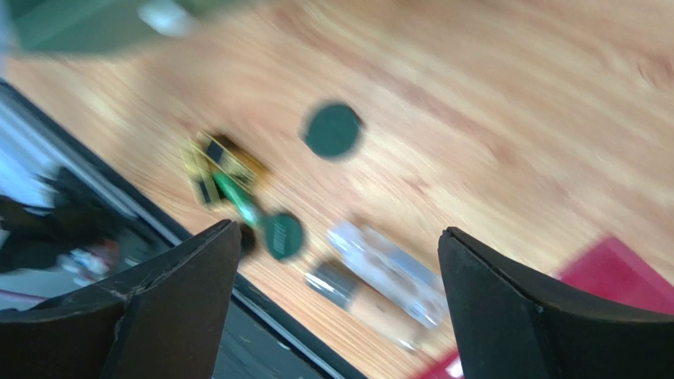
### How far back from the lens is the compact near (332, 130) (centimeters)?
Approximately 36 centimeters.

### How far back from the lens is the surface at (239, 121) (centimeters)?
Approximately 41 centimeters.

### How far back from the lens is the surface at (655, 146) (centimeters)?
Approximately 27 centimeters.

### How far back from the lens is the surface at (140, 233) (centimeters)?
Approximately 50 centimeters.

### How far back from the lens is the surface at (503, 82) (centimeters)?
Approximately 30 centimeters.

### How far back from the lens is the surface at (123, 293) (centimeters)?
Approximately 8 centimeters.

